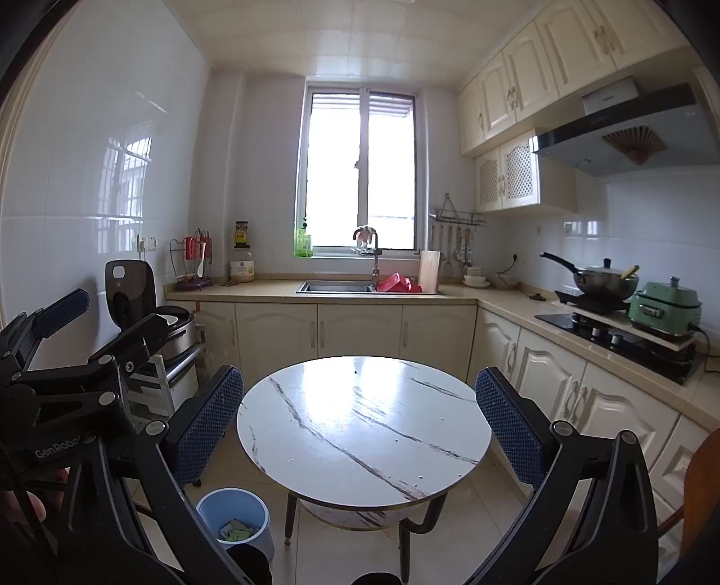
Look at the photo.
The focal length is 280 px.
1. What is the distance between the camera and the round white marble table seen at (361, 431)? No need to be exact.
0.49m
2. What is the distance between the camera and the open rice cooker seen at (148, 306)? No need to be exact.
0.76m
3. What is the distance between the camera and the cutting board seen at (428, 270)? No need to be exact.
1.60m
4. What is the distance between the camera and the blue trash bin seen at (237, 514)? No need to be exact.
0.66m
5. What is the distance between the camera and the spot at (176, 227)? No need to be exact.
1.34m
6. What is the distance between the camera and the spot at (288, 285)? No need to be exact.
1.59m
